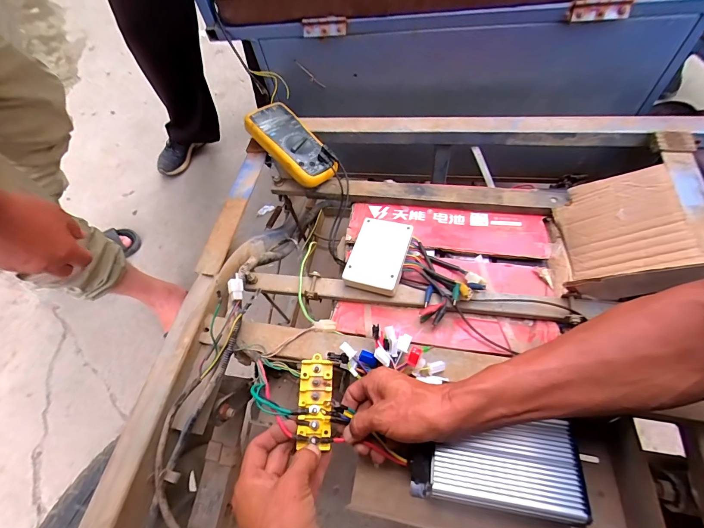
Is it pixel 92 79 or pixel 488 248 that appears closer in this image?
pixel 488 248

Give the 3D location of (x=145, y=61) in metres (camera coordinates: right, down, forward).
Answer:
(-0.561, -0.551, 0.914)

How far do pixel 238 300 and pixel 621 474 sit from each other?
50.1cm

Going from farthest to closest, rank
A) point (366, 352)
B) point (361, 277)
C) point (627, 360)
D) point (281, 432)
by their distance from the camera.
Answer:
point (361, 277), point (366, 352), point (281, 432), point (627, 360)

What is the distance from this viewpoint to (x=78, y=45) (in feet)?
5.315

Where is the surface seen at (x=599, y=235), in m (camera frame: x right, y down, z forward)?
(0.355, -0.041, 0.482)

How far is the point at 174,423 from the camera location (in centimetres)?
42.0

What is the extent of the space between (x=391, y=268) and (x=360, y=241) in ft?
0.231

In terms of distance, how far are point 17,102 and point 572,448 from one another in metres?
0.967

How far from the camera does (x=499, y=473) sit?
0.352 meters

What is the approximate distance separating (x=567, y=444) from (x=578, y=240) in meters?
0.288

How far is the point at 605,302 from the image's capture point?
43.4 cm

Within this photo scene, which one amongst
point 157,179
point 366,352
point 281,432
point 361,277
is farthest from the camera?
point 157,179

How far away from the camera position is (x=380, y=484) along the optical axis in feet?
1.295

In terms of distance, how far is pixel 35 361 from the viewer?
3.029 ft

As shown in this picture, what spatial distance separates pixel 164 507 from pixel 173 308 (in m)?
0.577

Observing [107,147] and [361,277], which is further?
[107,147]

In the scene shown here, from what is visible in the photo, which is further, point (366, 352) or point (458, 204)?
point (458, 204)

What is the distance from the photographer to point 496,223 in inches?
21.35

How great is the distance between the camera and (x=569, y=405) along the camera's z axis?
30.3 cm

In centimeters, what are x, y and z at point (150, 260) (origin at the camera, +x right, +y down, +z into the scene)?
(-62.5, -1.0, 104.0)

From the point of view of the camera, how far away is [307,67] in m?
0.610

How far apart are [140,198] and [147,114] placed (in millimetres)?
384
